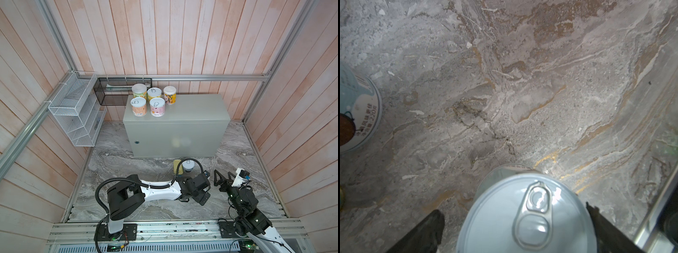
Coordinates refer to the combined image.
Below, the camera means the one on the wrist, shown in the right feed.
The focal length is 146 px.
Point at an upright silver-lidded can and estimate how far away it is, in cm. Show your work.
Pixel: (526, 223)
Endpoints: (469, 211), (587, 211)
Apparent size = 587 - 469 = 118 px
Real size ≈ 6.4 cm
Depth = focal length · real size / apparent size = 146 · 6.4 / 118 = 7.9 cm
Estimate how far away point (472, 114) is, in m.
0.142
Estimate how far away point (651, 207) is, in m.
0.157
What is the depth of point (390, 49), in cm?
13.9
